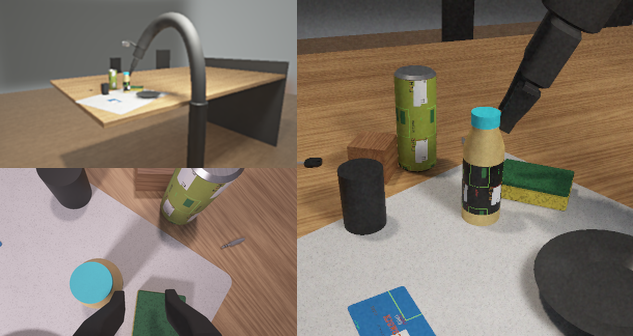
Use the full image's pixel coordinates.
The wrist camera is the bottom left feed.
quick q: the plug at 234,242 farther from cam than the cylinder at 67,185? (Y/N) Y
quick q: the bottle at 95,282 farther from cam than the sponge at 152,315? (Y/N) N
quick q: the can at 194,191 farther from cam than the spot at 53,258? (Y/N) N
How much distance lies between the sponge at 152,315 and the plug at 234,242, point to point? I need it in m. It's about 0.152 m.
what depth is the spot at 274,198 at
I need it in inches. Close to 12.9 in.
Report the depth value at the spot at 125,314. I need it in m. 0.278 m, roughly.
